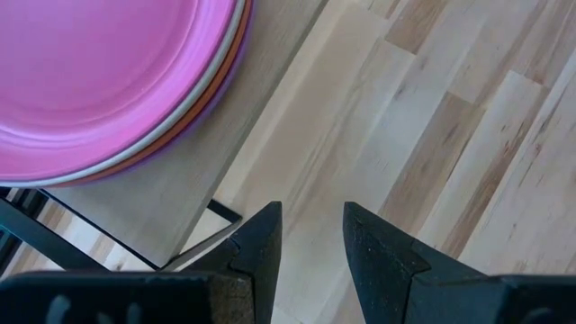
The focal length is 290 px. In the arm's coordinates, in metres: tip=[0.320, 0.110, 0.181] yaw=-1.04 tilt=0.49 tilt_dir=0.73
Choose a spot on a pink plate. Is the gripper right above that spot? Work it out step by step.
Pink plate: at (104, 58)
Spot straight below the gripper: (320, 208)
Offset right in the picture ≈ -0.101 m
Offset up in the picture ≈ 0.074 m
Picture right, in the arm's axes = (cos(yaw), sin(yaw)) = (cos(-1.04), sin(-1.04)) = (0.506, -0.862)
Picture up, in the arm's axes = (-sin(yaw), cos(yaw)) = (0.862, 0.506)
Move = offset right * picture right + offset up * picture up = -0.101 * (0.506, -0.862) + 0.074 * (0.862, 0.506) = (0.013, 0.125) m
Target = tip + move = (0.320, 0.110) + (0.013, 0.125) = (0.333, 0.235) m
Distance to move = sqrt(0.013^2 + 0.125^2) = 0.126 m
Lined up (within 0.02 m)? 0.126 >= 0.02, so no
